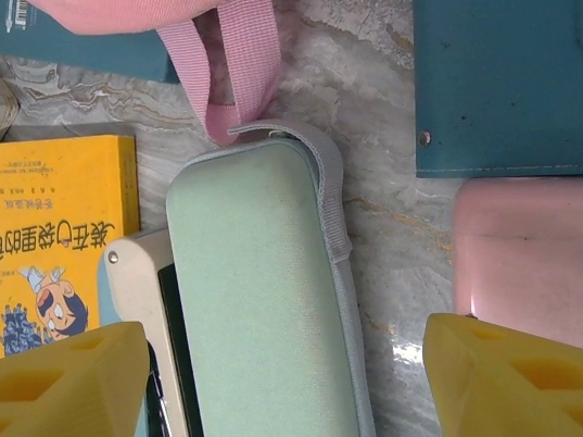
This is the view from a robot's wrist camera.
Q: If this image were projected onto a see-through screen, is the teal folder on the right or left for viewers behind the screen?
A: left
Q: If we cropped this photo down to only its right half, would the teal folder still be in it?
A: yes
